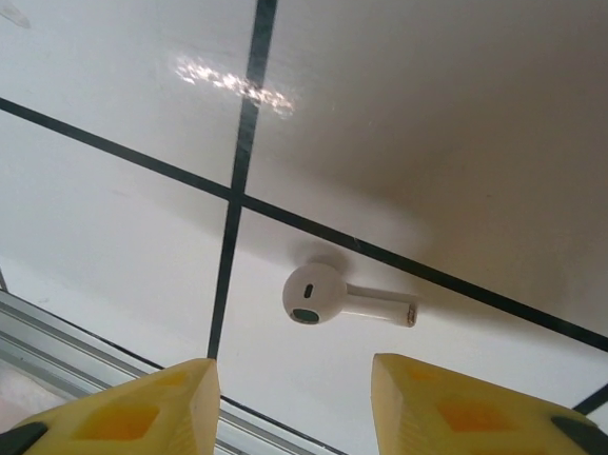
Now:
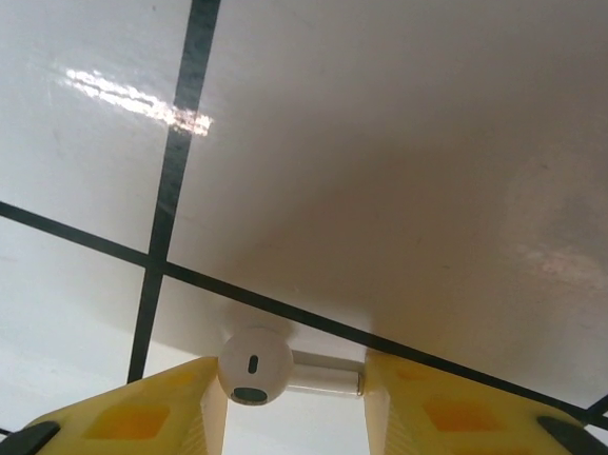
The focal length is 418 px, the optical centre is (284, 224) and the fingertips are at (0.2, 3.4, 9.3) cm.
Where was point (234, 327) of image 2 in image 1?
[301, 255]
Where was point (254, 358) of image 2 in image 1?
[310, 286]
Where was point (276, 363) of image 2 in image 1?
[329, 292]
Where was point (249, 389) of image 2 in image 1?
[304, 310]
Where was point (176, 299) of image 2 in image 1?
[253, 228]
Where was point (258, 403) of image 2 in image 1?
[311, 323]
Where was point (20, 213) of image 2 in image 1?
[135, 154]
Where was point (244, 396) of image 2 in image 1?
[301, 316]
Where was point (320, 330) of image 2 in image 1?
[376, 260]
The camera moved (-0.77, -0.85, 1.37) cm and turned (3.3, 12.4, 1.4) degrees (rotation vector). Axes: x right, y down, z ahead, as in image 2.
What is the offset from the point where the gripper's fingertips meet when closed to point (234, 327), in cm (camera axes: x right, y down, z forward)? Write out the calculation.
Match in image 1: (301, 255)
Lens distortion: small
Corrected for the turn = (301, 255) rotated by (-3.3, -12.4, -1.4) degrees = (211, 281)
Parallax in y = 281 − 327 = -46 px
Pixels from centre = 281 − 224 = 57 px
Depth = (focal length × move down − pixels from centre × move ahead) / parallax = (418 × (-0.85) − 57 × 1.37) / (-46) = (-355.3 − 78.09) / (-46) = -433.39 / (-46) = 9.4 cm
Right of the camera = (x − centre x) × depth / focal length = (234 − 284) × 9.4 / 418 = -1.1 cm
Down from the camera = (y − centre y) × depth / focal length = (327 − 224) × 9.4 / 418 = 2.3 cm
Offset = (right, down, depth) − fingertips = (-1.1, 2.3, 9.4) − (0.2, 3.4, 9.3) = (-1.3, -1.1, 0.1) cm
Between the fingers? maybe
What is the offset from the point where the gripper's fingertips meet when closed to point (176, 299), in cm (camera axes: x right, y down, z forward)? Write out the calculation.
Match in image 1: (253, 228)
Lens distortion: small
Corrected for the turn = (253, 228) rotated by (-3.3, -12.4, -1.4) degrees = (159, 255)
Parallax in y = 255 − 299 = -44 px
Pixels from centre = 255 − 224 = 31 px
Depth = (focal length × move down − pixels from centre × move ahead) / parallax = (418 × (-0.85) − 31 × 1.37) / (-44) = (-355.3 − 42.47) / (-44) = -397.77 / (-44) = 9.0 cm
Right of the camera = (x − centre x) × depth / focal length = (176 − 284) × 9.0 / 418 = -2.3 cm
Down from the camera = (y − centre y) × depth / focal length = (299 − 224) × 9.0 / 418 = 1.6 cm
Offset = (right, down, depth) − fingertips = (-2.3, 1.6, 9.0) − (0.2, 3.4, 9.3) = (-2.5, -1.8, -0.3) cm
Between the fingers? maybe
